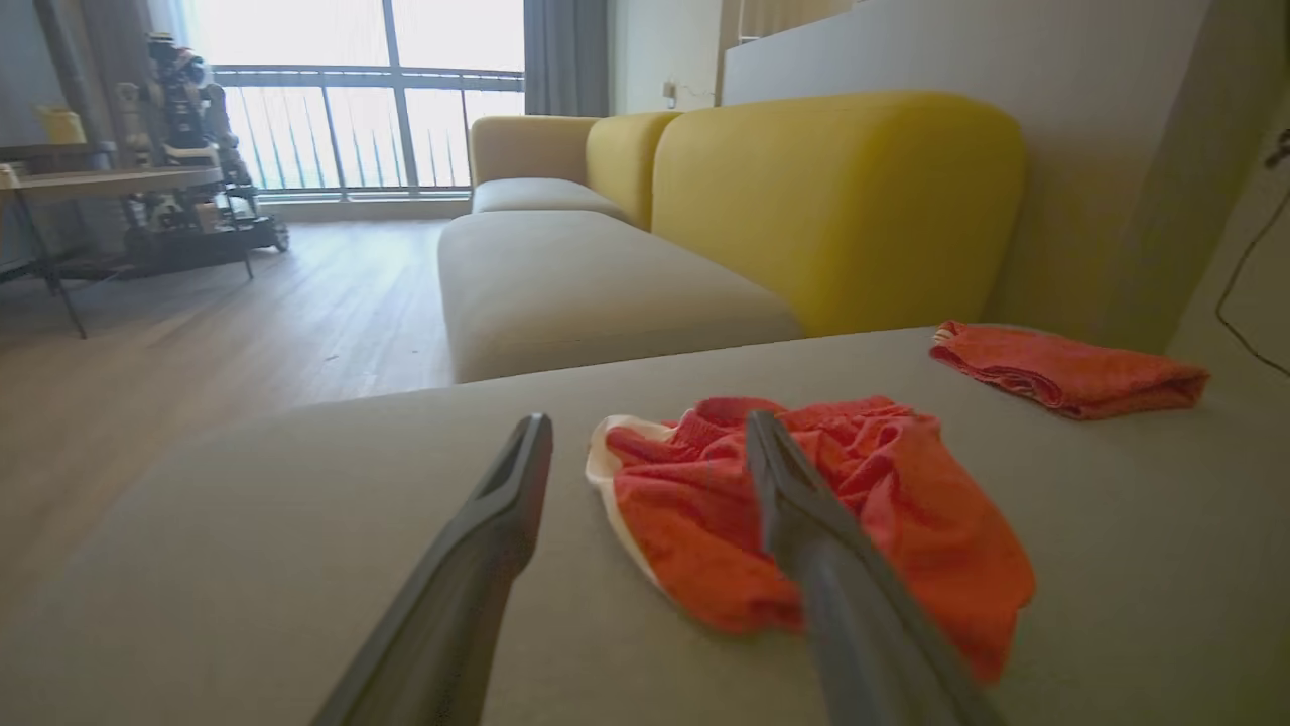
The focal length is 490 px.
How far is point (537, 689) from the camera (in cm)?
21.7
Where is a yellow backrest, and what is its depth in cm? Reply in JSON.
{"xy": [844, 195], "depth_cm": 79.3}
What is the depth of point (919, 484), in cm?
23.3
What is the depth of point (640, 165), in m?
1.820
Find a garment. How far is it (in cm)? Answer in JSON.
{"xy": [669, 477], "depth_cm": 27.4}
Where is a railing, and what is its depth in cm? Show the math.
Position in the image: (351, 129)
Endpoints: (368, 67), (368, 195)
Apparent size = 195 - 67 = 128 px
Actual size ≈ 85.0 cm
Distance = focal length * actual size / apparent size = 490 * 85.0 / 128 = 325.4 cm
